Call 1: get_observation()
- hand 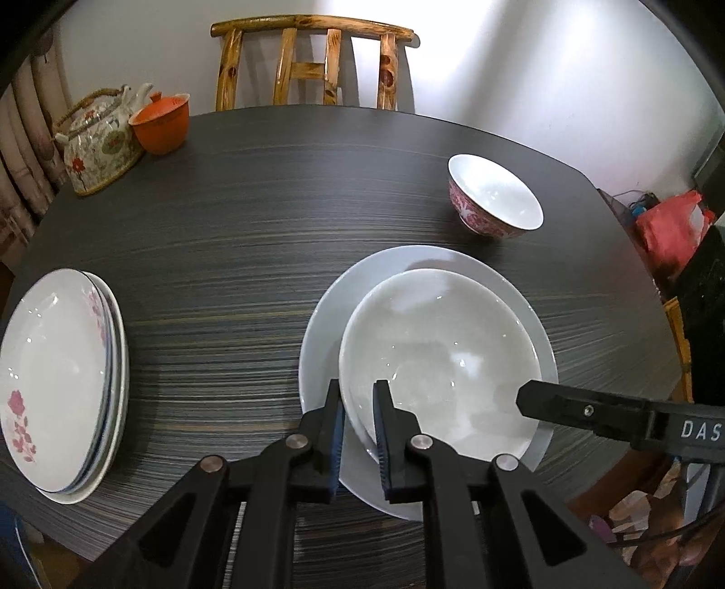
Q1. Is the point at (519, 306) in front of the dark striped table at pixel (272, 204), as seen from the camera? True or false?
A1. true

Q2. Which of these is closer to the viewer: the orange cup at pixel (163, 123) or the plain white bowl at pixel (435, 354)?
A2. the plain white bowl

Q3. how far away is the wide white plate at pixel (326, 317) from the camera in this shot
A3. 12.3 cm

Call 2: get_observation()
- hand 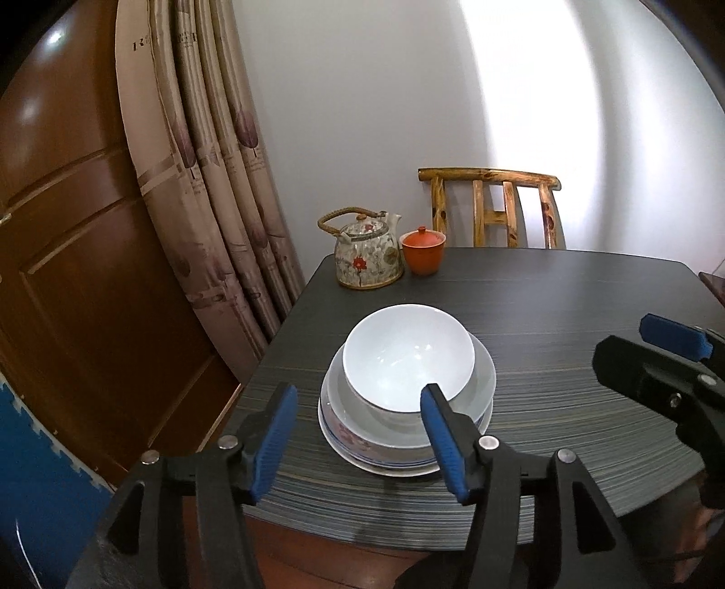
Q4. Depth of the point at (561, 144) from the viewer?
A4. 50.2 cm

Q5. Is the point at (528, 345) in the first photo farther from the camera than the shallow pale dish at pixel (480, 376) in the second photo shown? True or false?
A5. false

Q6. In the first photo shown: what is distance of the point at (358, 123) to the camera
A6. 33.6 cm

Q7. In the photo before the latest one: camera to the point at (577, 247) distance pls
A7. 30.3 cm

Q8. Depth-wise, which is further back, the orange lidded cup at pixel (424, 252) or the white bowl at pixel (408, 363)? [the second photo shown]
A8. the orange lidded cup

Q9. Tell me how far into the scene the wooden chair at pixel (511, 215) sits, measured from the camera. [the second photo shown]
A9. 62.7 cm

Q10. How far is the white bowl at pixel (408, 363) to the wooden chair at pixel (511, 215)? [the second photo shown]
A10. 62.4 cm

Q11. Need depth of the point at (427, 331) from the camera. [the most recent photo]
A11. 24.3 cm

